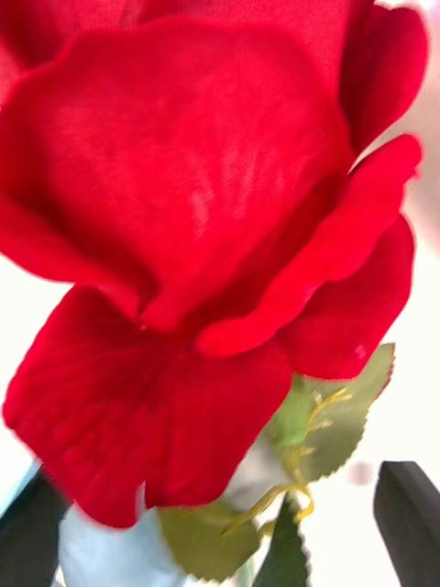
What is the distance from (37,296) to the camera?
0.113m

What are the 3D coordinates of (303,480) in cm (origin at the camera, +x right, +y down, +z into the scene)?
(2.7, 5.7, 10.9)

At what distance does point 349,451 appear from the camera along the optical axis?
0.105 m

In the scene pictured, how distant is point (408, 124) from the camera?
0.088 m

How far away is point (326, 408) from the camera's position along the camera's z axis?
0.341 ft

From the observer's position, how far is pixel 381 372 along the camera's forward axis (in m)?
0.098

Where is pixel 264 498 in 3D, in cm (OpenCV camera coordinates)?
(1.5, 6.1, 10.6)

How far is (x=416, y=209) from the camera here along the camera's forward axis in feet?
0.300

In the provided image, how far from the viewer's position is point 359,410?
0.102 m

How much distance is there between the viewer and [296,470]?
0.109 meters

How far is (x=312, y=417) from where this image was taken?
106 mm
